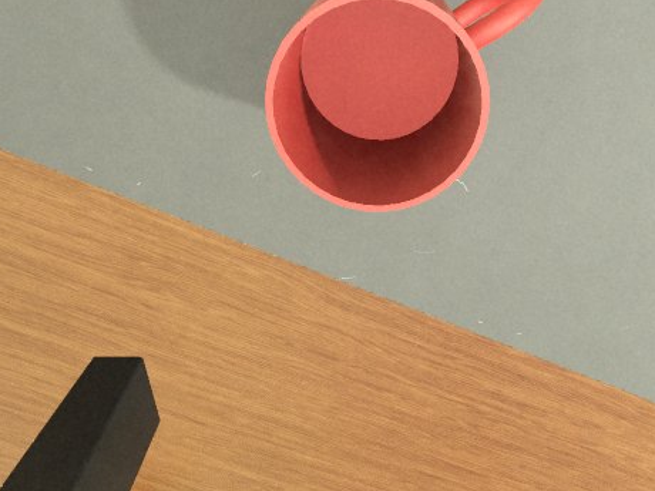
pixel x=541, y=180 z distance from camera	32 centimetres.
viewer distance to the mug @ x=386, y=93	30 centimetres.
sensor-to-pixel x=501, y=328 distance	37 centimetres.
